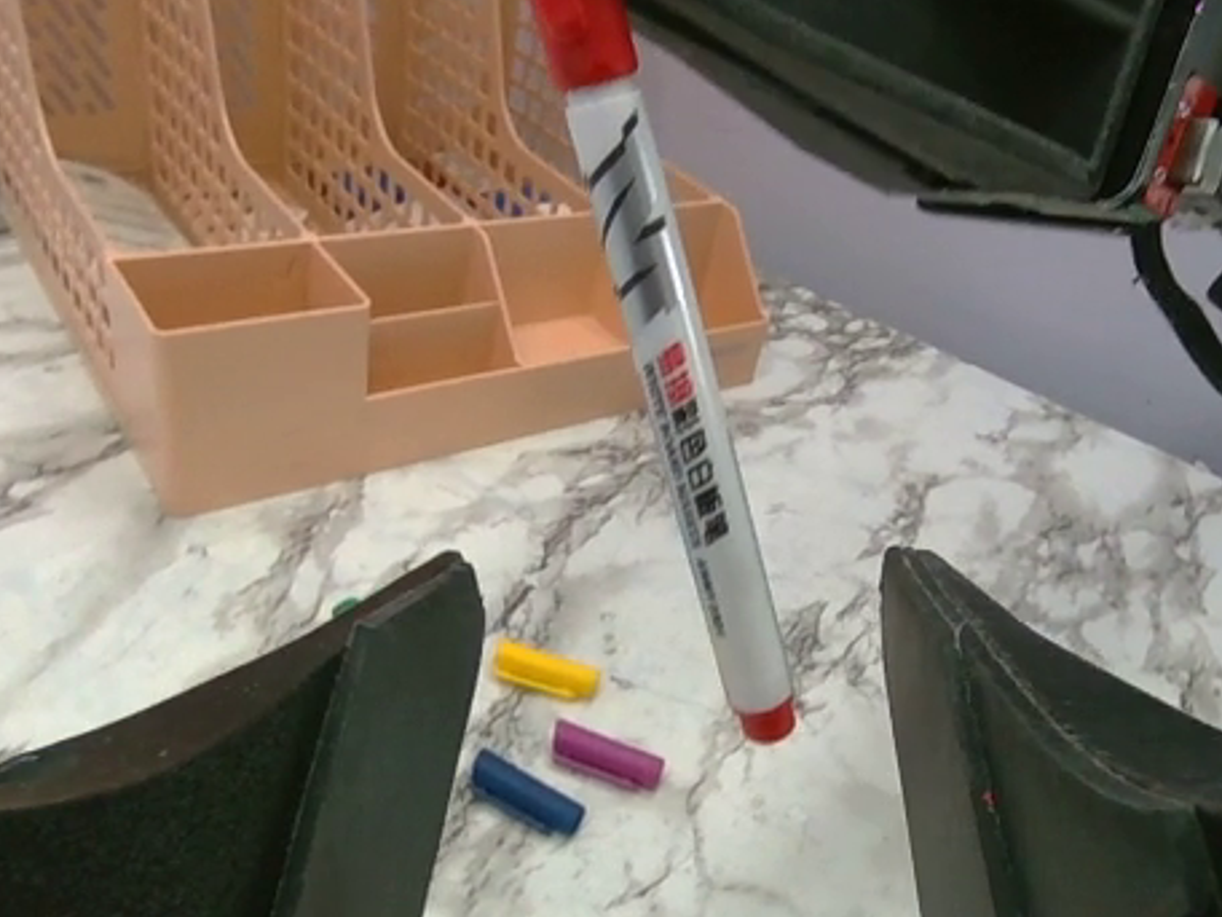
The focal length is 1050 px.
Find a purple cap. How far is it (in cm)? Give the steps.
Position in the image: (590, 752)
Edges: (552, 738), (660, 780)
Size in pixels = √((660 − 552)² + (780 − 738)²) = 116 px
Actual size ≈ 4.0 cm
Depth = focal length × actual size / size in pixels = 1050 × 4.0 / 116 = 36.2 cm
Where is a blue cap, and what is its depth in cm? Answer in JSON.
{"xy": [518, 792], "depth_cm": 34.7}
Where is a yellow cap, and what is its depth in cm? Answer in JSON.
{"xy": [518, 663], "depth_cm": 39.5}
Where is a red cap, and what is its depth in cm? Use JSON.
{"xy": [572, 6], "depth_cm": 12.2}
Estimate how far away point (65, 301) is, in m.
0.505
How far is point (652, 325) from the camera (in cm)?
13.9
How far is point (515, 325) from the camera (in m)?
0.567
